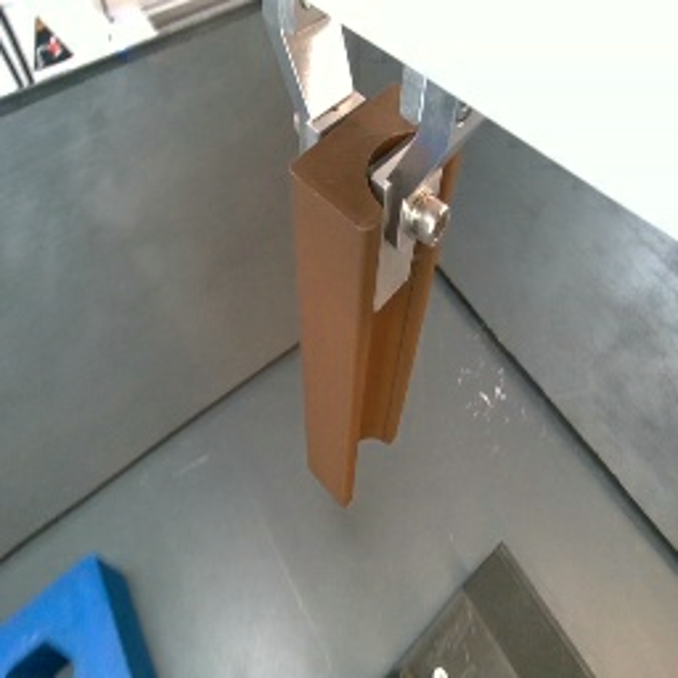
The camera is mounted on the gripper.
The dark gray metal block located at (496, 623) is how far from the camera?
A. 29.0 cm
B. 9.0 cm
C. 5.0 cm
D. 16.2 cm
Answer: A. 29.0 cm
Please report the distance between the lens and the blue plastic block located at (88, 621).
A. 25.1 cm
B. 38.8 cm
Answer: A. 25.1 cm
